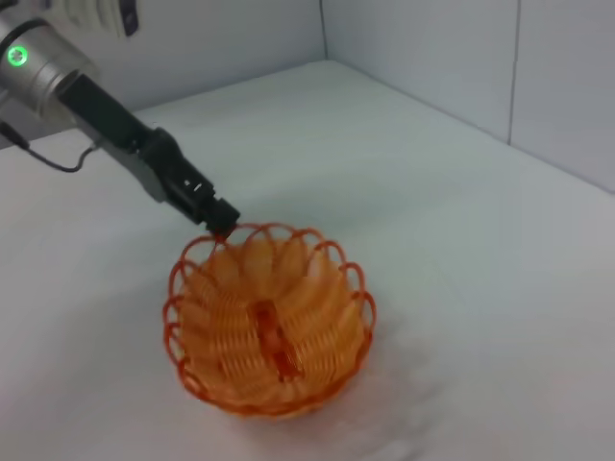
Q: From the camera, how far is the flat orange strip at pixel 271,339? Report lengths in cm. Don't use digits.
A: forty-one centimetres
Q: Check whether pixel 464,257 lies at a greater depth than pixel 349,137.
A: no
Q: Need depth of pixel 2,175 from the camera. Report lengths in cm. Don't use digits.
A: seventy-six centimetres
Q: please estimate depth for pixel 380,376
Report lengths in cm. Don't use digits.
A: forty centimetres
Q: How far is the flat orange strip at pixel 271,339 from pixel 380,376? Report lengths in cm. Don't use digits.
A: eight centimetres
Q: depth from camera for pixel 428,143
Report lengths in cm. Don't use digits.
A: sixty-six centimetres
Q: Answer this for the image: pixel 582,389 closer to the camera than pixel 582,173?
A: yes
